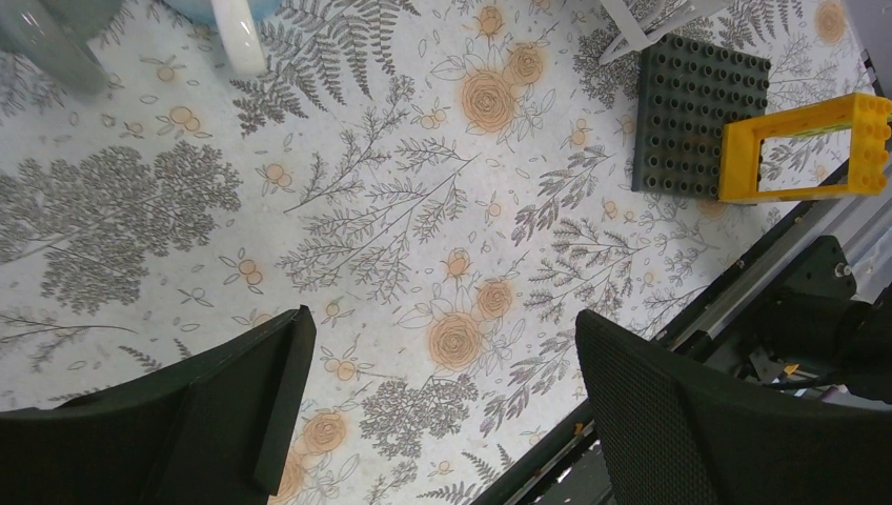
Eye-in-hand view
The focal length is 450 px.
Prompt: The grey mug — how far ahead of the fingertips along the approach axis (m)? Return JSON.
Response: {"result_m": 0.109}

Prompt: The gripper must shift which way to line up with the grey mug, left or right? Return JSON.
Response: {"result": "left"}

